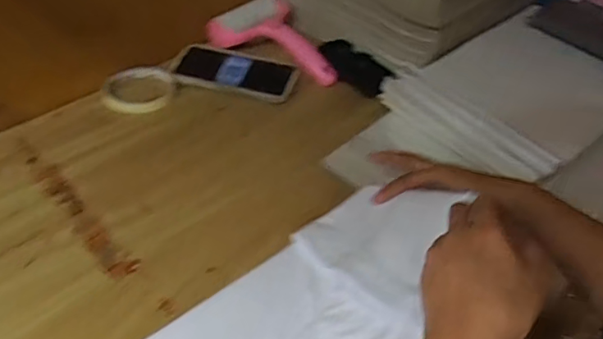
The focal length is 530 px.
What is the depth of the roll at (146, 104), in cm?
67.1
